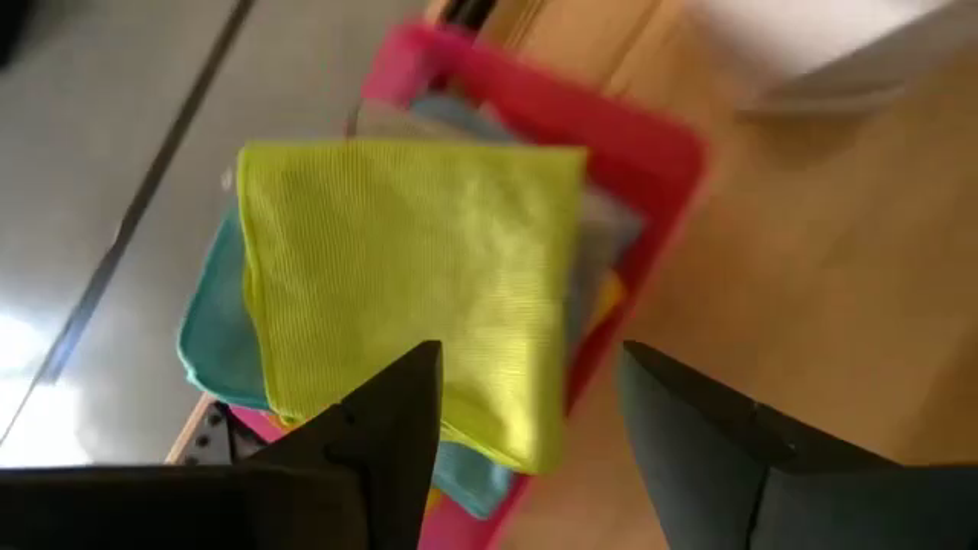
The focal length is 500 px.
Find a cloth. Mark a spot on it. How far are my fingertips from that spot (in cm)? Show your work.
Where the fingertips would meet: pixel (538, 366), depth ≈ 11.0 cm
Cloth: pixel (408, 236), depth ≈ 22.0 cm
Forward = object depth - fingertip depth = 22.0 - 11.0 = 11.0 cm
Right of the fingertips ≈ -4.7 cm
Down from the fingertips ≈ -3.8 cm
Total distance = √(forward² + right² + down²) = √(11.0² + (-4.7)² + (-3.8)²) = 12.6 cm
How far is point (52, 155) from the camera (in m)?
1.838
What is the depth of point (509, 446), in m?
0.220
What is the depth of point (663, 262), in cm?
28.6
